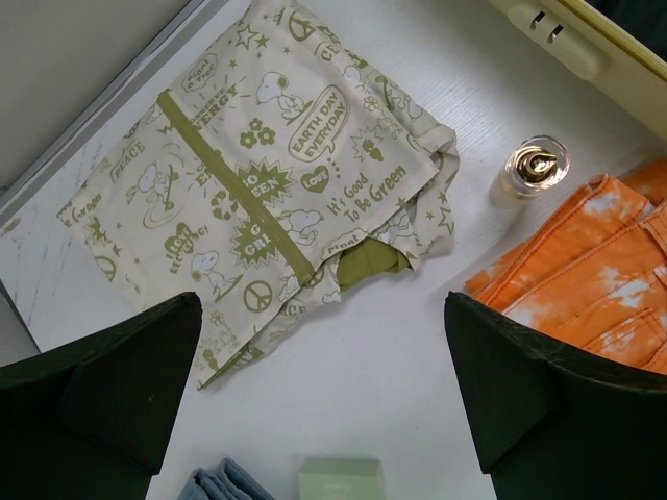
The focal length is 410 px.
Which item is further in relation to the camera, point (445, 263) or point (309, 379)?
point (309, 379)

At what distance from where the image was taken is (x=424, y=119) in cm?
36.4

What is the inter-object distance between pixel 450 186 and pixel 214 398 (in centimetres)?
33.6

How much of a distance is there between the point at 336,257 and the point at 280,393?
161 mm

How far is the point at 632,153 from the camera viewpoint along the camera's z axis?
1.139 feet

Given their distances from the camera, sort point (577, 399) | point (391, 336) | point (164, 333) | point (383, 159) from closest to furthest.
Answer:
point (577, 399), point (164, 333), point (383, 159), point (391, 336)

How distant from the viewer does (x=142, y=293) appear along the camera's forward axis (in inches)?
16.48

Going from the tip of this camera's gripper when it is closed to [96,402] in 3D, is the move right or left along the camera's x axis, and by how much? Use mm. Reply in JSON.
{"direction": "left", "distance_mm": 46}

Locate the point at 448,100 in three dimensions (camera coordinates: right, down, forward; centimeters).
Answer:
(10.7, -14.7, 38.6)

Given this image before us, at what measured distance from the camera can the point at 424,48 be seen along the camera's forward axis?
1.281ft

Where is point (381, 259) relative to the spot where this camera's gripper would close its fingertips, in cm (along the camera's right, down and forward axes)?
(4.8, -1.2, 22.5)

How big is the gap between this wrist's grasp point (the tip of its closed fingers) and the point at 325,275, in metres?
0.224

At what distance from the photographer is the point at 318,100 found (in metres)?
0.385

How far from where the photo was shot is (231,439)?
444 mm

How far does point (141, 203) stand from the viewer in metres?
0.425

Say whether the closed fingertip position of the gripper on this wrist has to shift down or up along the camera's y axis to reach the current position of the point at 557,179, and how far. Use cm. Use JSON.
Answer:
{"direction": "up", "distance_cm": 6.6}

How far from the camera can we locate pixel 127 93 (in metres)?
0.488

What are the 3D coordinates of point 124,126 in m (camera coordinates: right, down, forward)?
(-0.250, -0.152, 0.477)

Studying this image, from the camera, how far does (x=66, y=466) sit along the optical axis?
7.7 centimetres

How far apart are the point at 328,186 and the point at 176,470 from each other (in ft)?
1.195

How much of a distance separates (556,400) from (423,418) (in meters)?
0.346

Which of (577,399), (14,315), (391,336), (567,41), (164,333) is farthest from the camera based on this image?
(14,315)

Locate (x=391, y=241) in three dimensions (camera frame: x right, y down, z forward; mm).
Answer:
(49, -13, 364)

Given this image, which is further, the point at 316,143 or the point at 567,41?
the point at 316,143

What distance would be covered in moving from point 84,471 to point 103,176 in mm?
429

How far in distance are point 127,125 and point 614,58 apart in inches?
18.79
